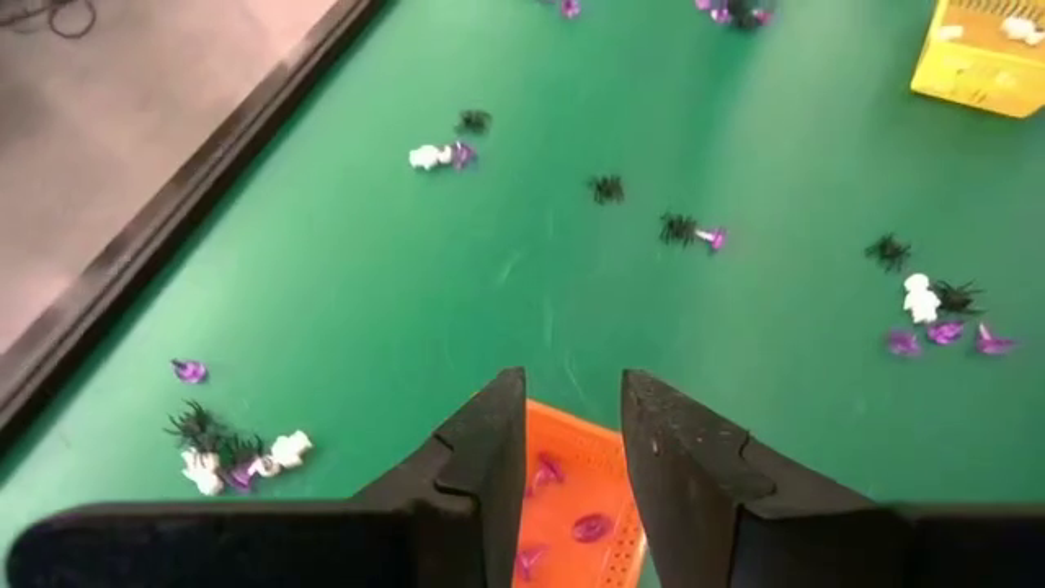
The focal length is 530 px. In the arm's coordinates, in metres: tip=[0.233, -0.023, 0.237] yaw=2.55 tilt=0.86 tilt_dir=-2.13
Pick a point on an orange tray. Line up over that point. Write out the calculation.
Orange tray: at (575, 564)
Where the gripper would land: (558, 525)
Gap right in the image ≈ 0.008 m
Gap up in the image ≈ -0.021 m
Image right, in the arm's axes = (cos(yaw), sin(yaw)) = (cos(2.55), sin(2.55)) = (-0.830, 0.558)
Image up, in the arm's axes = (-sin(yaw), cos(yaw)) = (-0.558, -0.830)
Move = gap right × image right + gap up × image up = 0.008 × (-0.830, 0.558) + (-0.021) × (-0.558, -0.830) = (0.005, 0.022) m
New position = tip + move = (0.233, -0.023) + (0.005, 0.022) = (0.238, -0.001) m
Distance to move = √(0.005² + 0.022²) = 0.023 m
Lined up before moving (within 0.02 m)? 0.023 ≥ 0.02, so no
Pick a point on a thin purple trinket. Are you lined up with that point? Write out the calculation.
Thin purple trinket: at (190, 369)
Where the gripper would land: (558, 525)
Gap right in the image ≈ -0.271 m
Gap up in the image ≈ 0.108 m
Image right, in the arm's axes = (cos(yaw), sin(yaw)) = (cos(2.55), sin(2.55)) = (-0.830, 0.558)
Image up, in the arm's axes = (-sin(yaw), cos(yaw)) = (-0.558, -0.830)
Move = gap right × image right + gap up × image up = -0.271 × (-0.830, 0.558) + 0.108 × (-0.558, -0.830) = (0.165, -0.241) m
New position = tip + move = (0.233, -0.023) + (0.165, -0.241) = (0.398, -0.264) m
Distance to move = √(0.165² + (-0.241)²) = 0.292 m
Lined up (within 0.02 m)? 0.292 ≥ 0.02, so no
